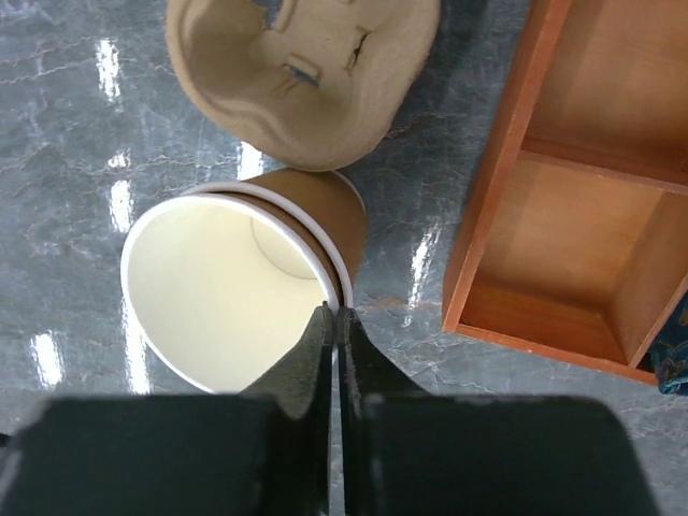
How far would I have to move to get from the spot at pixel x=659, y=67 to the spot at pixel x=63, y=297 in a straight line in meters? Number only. 0.399
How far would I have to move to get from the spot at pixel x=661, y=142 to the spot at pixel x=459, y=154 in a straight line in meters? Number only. 0.089
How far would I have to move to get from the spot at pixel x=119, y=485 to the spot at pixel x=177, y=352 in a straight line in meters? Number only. 0.154
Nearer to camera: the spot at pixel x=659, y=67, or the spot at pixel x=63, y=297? spot at pixel x=659, y=67
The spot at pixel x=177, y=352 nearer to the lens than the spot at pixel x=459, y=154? Yes.
